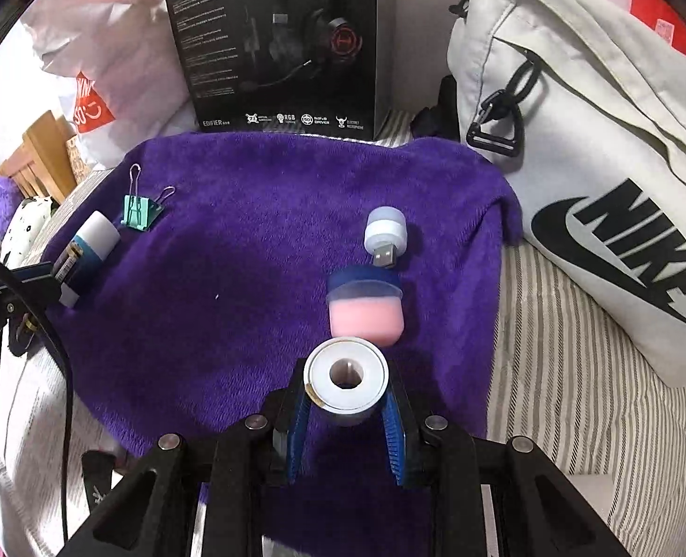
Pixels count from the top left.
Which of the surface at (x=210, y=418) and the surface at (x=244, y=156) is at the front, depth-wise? the surface at (x=210, y=418)
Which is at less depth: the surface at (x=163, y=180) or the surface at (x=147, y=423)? the surface at (x=147, y=423)
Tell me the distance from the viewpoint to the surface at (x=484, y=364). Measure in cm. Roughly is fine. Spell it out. ten centimetres
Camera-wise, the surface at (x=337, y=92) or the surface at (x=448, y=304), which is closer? the surface at (x=448, y=304)
